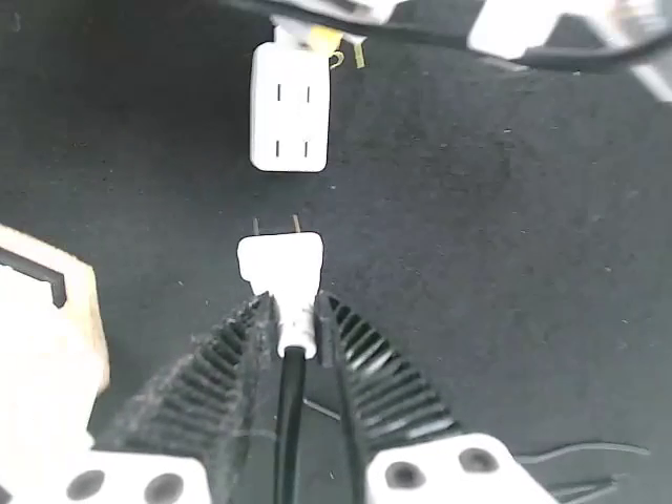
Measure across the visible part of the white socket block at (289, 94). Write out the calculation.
Actual size ~ 4.7 cm
Edge pixels: (288, 171), (291, 45)
Size in the image = sqrt((291 - 288)**2 + (171 - 45)**2) = 126 px
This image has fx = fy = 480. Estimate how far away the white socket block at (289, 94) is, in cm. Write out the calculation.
Depth = focal length * actual size / size in the image = 480 * 4.7 / 126 = 17.9 cm
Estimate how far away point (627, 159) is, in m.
0.27
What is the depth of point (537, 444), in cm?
32.3
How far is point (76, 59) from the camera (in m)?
0.18
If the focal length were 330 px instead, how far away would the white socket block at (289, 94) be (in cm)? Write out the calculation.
Depth = focal length * actual size / size in the image = 330 * 4.7 / 126 = 12.3 cm
